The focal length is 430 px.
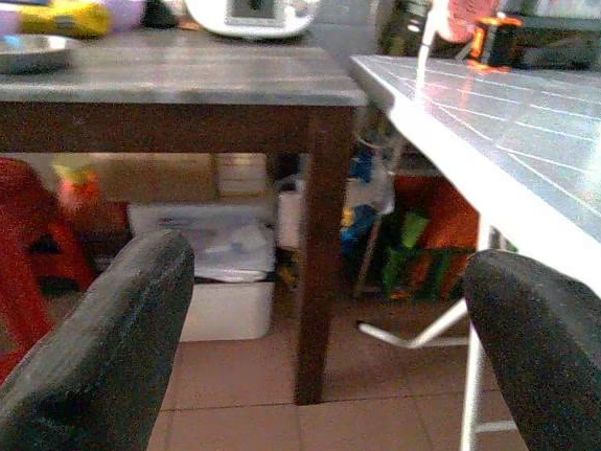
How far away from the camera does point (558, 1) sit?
0.827 meters

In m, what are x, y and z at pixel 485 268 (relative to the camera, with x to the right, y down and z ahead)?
(0.041, 0.010, 0.093)

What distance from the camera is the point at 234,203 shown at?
1086mm

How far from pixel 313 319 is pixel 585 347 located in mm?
739

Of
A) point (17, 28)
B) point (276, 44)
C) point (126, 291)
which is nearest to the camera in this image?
point (126, 291)

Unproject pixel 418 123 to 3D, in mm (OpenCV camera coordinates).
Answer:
(141, -121, 503)

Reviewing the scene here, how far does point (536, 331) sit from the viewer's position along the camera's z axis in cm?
7.4

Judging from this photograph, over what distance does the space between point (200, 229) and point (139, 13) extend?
1.623 ft

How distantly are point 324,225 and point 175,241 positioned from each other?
0.581 metres

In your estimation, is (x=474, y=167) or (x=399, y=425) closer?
(x=474, y=167)

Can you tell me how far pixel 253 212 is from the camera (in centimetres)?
108.5

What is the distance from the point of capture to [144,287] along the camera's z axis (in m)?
0.072

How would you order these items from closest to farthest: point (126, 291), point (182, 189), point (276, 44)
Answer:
point (126, 291)
point (276, 44)
point (182, 189)

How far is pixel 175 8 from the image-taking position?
980 mm

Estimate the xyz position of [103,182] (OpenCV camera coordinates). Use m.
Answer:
(-0.483, -0.105, 1.037)

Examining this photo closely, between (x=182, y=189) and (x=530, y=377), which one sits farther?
(x=182, y=189)

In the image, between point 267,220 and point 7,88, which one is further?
point 267,220

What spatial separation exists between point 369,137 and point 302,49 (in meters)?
0.300

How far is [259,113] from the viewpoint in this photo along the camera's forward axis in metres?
0.546

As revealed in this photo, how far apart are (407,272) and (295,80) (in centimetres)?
69.9

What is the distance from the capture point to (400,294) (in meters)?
1.155

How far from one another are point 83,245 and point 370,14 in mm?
945

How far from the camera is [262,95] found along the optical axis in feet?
1.726
